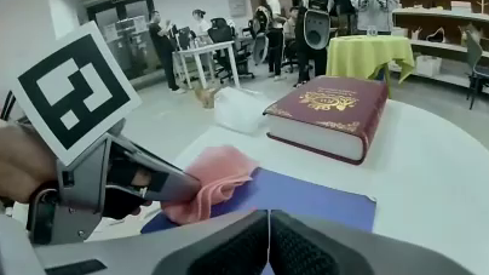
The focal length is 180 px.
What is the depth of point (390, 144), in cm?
24.3
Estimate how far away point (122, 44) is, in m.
4.285
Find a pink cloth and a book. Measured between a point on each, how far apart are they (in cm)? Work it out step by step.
Pink cloth: at (223, 168), depth ≈ 21.5 cm
Book: at (331, 118), depth ≈ 24.6 cm
Offset across the image ≈ 15.4 cm
Depth offset = 24.6 - 21.5 = 3.1 cm
Total distance = √(offset across the image² + depth offset²) = √(15.4² + 3.1²) = 15.7 cm
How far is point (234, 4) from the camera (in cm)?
501.5
